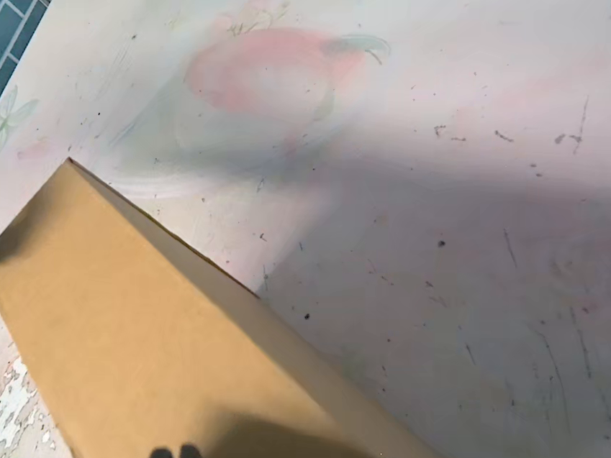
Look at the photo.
Between the spot at (195, 136) and the spot at (313, 272), what's closest to the camera?
a: the spot at (313, 272)
b: the spot at (195, 136)
Answer: a
Give me the depth of the spot at (453, 401).
a: 24.1 cm
b: 34.5 cm
Answer: a
How much distance separates the camera from the spot at (342, 77)?
a: 16.6 cm
b: 34.2 cm
Answer: b
Identify whichever of the spot at (255, 168) and the spot at (445, 389) lies farther from the camera.
a: the spot at (445, 389)
b: the spot at (255, 168)
Answer: b
Please give distance of the spot at (453, 401) from the spot at (260, 57).
a: 14.9 cm
b: 26.2 cm
c: 8.5 cm
d: 4.8 cm
Answer: b
Guess how far the spot at (260, 57) is from the lens.
a: 22.6 cm
b: 38.6 cm
Answer: b
